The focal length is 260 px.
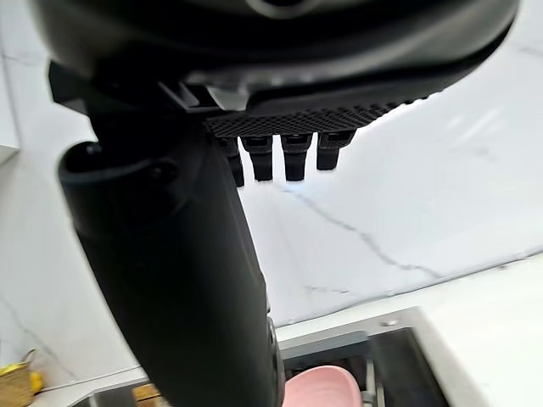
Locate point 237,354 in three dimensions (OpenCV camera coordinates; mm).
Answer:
(-10, 36, 64)

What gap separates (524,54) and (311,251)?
0.532 metres

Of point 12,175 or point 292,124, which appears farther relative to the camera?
point 12,175

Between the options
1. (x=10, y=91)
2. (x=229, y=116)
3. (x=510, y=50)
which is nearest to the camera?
(x=229, y=116)

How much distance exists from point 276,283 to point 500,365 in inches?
15.09

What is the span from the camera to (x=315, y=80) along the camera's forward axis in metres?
0.051

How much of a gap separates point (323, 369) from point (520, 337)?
22.3 cm

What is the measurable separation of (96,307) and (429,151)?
2.971ft

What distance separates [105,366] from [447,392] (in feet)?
2.682

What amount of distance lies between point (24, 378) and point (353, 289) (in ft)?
3.062

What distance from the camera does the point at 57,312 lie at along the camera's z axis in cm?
76.4

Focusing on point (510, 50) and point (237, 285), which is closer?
point (237, 285)

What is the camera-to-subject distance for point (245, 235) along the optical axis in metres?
0.070

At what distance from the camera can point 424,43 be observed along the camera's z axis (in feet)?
0.147

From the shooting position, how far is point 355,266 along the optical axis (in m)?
0.513

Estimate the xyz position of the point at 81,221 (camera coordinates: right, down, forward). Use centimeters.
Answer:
(-3.6, 0.3, 4.7)

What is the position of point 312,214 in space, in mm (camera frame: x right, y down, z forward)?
(79, 14, 549)

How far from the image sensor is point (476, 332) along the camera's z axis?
1.056ft

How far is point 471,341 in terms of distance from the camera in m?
0.308

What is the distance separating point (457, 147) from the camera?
47.1 centimetres

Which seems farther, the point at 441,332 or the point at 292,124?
the point at 441,332

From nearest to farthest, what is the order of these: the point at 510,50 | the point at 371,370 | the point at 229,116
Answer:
the point at 229,116 → the point at 371,370 → the point at 510,50

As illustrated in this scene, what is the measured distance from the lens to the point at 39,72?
2.484 feet
